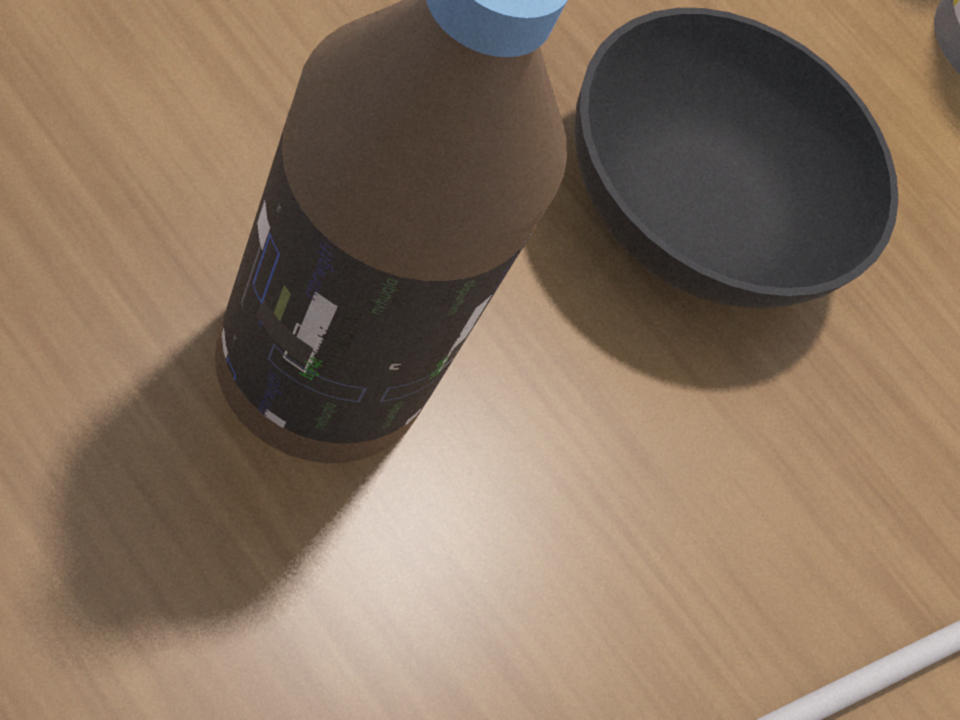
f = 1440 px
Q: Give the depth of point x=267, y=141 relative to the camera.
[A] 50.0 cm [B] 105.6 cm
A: [A] 50.0 cm
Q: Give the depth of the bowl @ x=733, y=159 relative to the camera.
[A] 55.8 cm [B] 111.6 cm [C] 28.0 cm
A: [A] 55.8 cm
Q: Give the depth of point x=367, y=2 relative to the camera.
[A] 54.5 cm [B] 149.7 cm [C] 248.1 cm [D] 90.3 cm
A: [A] 54.5 cm
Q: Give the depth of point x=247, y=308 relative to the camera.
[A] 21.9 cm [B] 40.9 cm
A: [B] 40.9 cm
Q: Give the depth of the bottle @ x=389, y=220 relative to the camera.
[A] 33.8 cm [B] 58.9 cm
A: [A] 33.8 cm
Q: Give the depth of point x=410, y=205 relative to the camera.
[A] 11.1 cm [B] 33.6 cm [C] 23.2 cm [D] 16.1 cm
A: [B] 33.6 cm
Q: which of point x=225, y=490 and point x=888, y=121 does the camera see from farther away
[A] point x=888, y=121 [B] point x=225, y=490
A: [A] point x=888, y=121
